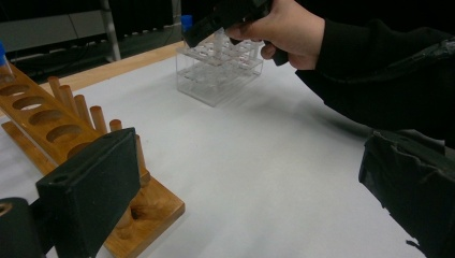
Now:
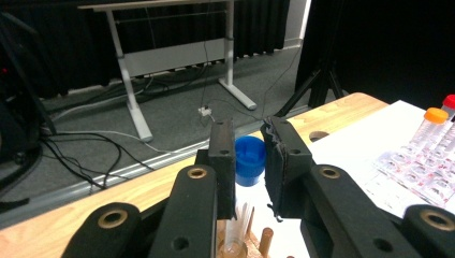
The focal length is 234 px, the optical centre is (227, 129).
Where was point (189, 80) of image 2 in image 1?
[69, 61]
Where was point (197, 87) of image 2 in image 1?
[81, 68]
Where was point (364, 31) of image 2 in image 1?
out of view
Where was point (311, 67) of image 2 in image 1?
hidden
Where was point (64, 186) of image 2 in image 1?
out of view
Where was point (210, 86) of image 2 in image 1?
[97, 65]
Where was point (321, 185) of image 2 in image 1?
on the gripper
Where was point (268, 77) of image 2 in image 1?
hidden
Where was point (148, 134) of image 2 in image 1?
hidden
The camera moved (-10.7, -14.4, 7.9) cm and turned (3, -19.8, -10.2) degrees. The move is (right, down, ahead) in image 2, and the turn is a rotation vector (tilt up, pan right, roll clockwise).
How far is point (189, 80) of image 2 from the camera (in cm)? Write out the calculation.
Same point in image 1: (69, 61)
Lens distortion: small
Without the rotation = (69, 61) rotated by (-3, 19.8, 10.2) degrees = (179, 66)
Disparity in y = 66 − 80 = -14 px
Pixels from centre = 66 − 129 = -63 px
Depth = (focal length × move down − pixels from centre × move ahead) ÷ disparity = (234 × (-14.4) − (-63) × 7.9) ÷ (-14) = (-3369.6 − (-497.7)) ÷ (-14) = -2871.9 ÷ (-14) = 205.1 cm
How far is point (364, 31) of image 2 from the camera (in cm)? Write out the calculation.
Same point in image 1: out of view, so can't triangulate
Depth by eye ≈ 117.8 cm
